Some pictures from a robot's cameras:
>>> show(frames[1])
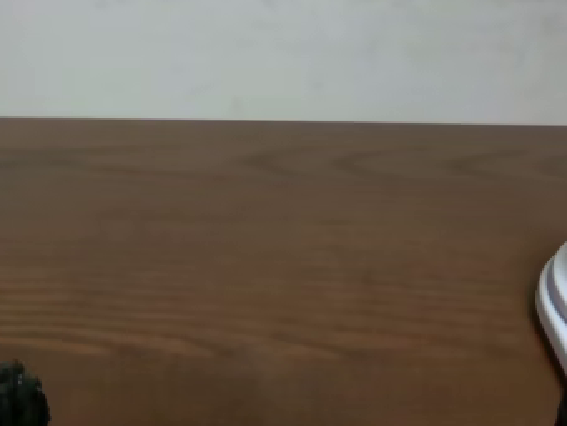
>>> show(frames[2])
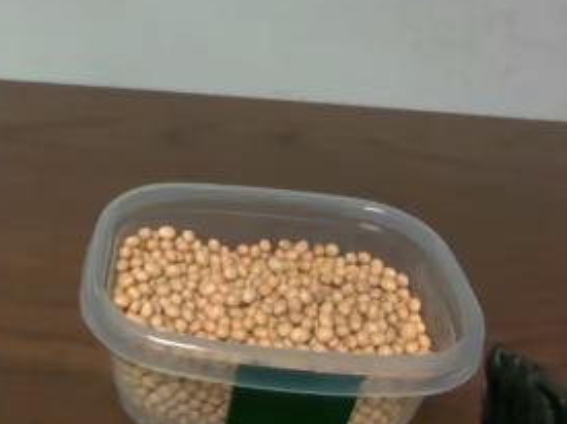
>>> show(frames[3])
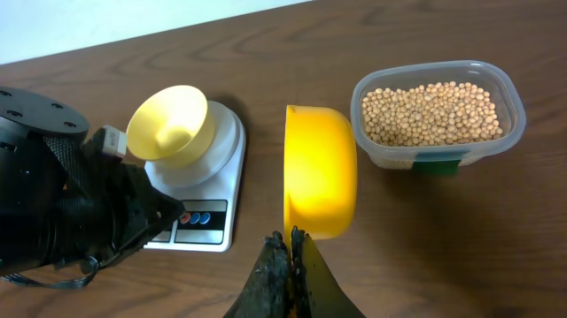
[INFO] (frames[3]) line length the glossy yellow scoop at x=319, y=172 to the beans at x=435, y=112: 26.9 cm
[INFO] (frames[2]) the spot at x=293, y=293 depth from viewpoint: 31.3 cm
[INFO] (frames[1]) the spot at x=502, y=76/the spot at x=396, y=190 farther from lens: the spot at x=502, y=76
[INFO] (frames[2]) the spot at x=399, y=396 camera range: 26.0 cm
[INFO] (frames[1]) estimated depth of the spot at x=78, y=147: 53.5 cm
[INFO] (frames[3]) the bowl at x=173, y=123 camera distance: 41.9 cm
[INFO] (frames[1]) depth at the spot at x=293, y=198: 46.2 cm
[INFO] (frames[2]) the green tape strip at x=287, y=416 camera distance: 27.4 cm
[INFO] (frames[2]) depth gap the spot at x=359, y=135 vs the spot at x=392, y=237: 24.2 cm
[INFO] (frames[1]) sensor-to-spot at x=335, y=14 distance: 54.4 cm
